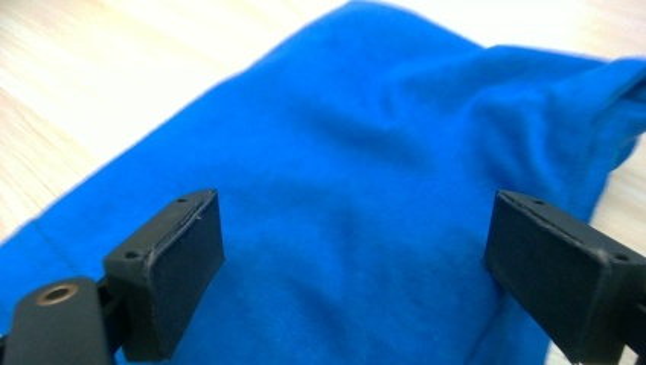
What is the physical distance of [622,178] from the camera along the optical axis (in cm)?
14.6

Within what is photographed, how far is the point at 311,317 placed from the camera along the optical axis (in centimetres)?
8.9

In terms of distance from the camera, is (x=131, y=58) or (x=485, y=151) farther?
(x=131, y=58)

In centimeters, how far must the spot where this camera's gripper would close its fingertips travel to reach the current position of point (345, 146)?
2.4

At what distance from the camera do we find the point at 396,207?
0.349 feet

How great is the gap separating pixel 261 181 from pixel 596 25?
243 millimetres

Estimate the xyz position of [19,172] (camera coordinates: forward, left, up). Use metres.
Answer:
(0.142, 0.131, 0.004)

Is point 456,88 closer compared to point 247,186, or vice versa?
point 247,186

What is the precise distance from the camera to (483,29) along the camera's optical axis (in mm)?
207

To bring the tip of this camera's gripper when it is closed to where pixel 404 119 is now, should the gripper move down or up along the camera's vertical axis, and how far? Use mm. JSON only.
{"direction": "up", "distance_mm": 32}

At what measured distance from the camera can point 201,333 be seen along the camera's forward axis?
88 millimetres

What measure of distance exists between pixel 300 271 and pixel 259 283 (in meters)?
0.01

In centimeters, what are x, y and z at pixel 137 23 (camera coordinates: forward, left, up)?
(20.3, 11.4, 9.8)

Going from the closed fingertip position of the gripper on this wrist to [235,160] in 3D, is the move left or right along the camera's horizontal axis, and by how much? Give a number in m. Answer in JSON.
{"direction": "left", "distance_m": 0.039}

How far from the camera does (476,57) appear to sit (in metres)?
0.14

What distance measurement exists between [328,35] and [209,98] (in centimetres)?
6.7

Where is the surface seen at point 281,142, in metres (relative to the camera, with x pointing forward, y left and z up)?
(0.125, 0.016, 0.015)

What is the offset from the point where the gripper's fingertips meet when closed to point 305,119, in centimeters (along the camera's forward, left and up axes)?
(2.2, 1.6, 3.2)

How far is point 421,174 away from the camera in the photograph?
119 mm

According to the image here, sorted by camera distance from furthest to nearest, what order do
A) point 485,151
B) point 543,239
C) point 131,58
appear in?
point 131,58 → point 485,151 → point 543,239

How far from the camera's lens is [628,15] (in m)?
0.22

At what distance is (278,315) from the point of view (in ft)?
0.29

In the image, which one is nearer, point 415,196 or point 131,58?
point 415,196

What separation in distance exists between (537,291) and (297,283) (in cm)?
5.8

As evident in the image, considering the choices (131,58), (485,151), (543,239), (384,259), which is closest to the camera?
(543,239)
